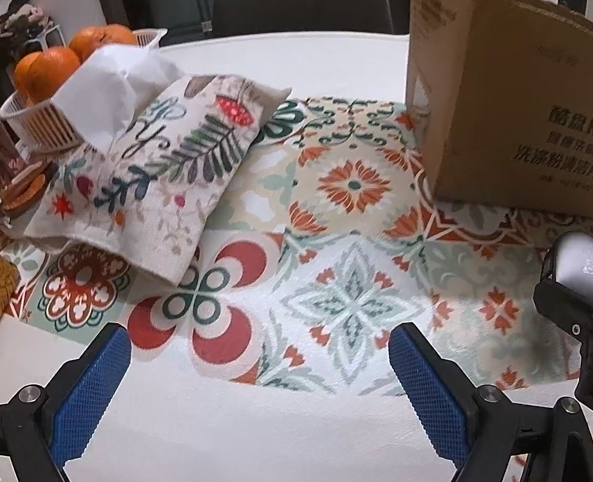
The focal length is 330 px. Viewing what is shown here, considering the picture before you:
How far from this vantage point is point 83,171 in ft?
0.577

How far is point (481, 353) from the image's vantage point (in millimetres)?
153

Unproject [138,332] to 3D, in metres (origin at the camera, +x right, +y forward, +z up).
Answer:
(-0.091, 0.171, -0.055)

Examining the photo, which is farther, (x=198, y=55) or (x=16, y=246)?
(x=198, y=55)

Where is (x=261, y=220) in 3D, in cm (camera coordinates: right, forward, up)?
(-2.4, 22.2, 1.4)

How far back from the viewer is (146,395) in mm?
148

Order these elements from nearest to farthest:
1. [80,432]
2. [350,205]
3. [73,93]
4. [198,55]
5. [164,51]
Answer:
[80,432] < [73,93] < [350,205] < [198,55] < [164,51]

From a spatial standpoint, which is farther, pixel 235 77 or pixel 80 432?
pixel 235 77

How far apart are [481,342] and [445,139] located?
12.2 cm

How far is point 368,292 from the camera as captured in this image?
0.183m

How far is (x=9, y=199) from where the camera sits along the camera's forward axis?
0.221 metres

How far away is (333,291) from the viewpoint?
7.29 inches

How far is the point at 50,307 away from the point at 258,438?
0.557ft

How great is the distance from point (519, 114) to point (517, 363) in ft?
0.466

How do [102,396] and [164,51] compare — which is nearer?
[102,396]

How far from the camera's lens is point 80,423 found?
0.063 m

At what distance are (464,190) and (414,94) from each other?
0.109 m

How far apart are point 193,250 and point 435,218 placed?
16.2 centimetres

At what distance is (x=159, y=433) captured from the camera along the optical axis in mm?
135

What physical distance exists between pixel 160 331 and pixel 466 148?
0.216 meters

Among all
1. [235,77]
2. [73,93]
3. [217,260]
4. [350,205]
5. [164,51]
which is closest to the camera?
[73,93]

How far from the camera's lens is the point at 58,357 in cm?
15.8

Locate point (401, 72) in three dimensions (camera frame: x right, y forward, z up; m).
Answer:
(0.146, 0.379, 0.220)
